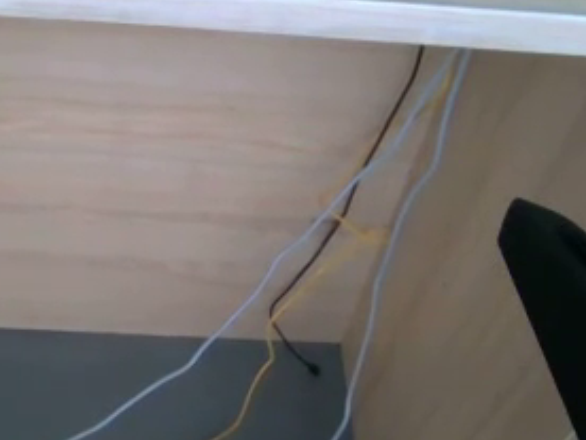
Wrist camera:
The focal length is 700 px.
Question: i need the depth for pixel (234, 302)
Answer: Approximately 124.5 cm

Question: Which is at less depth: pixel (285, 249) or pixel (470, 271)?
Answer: Pixel (470, 271)

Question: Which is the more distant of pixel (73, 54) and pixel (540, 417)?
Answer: Pixel (73, 54)

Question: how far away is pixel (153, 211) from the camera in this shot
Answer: Approximately 106.8 cm

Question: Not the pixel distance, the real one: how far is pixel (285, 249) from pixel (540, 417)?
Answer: Approximately 54.4 cm

